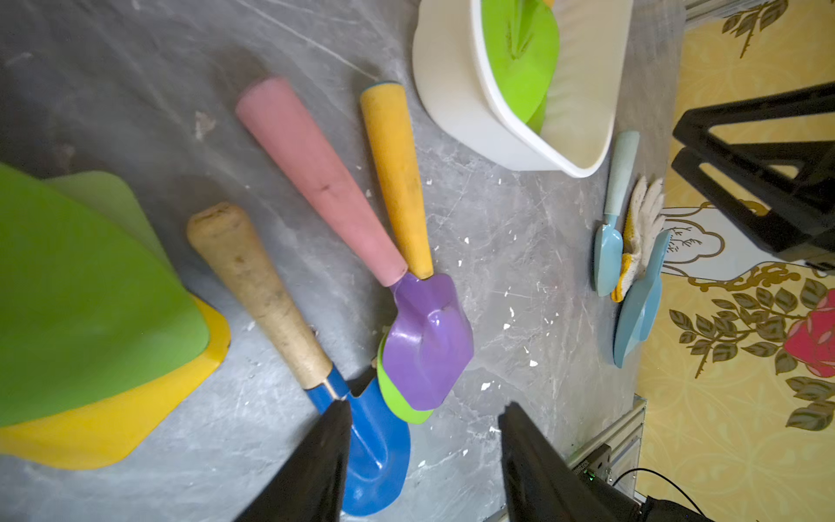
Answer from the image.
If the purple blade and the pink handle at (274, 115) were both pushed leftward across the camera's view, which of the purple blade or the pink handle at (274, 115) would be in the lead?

the pink handle

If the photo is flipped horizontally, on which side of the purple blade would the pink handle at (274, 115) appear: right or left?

right

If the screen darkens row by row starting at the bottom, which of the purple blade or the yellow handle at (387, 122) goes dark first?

the purple blade

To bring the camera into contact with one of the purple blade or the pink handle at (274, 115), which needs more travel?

the purple blade

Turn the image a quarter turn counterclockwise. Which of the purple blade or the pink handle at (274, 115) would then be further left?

the pink handle

